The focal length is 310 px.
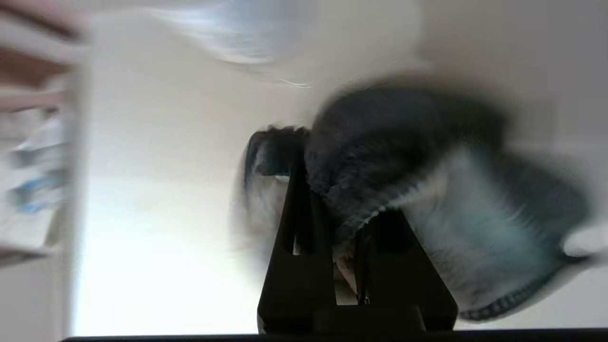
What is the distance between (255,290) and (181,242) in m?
0.077

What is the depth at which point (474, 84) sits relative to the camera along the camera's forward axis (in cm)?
17.5

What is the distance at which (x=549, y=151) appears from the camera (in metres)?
0.172

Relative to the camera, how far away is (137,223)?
271 mm

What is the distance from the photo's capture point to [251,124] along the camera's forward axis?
0.240 meters

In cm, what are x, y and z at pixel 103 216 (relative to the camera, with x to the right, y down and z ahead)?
(-18.8, 3.8, 28.5)

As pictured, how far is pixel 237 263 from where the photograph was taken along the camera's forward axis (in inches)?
9.34

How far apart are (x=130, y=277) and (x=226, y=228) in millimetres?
109

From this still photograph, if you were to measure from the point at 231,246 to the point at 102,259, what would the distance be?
139 millimetres

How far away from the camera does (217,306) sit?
242mm

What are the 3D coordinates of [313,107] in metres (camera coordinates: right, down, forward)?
(0.006, -0.048, 0.218)

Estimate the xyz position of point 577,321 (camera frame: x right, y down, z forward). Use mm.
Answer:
(154, 82, 174)

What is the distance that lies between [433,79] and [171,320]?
269 millimetres

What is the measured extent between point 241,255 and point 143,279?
10.1 centimetres

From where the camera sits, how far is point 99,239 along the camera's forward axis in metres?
0.286

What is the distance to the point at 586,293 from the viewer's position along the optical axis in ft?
0.568

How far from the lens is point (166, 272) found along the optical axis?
260 millimetres
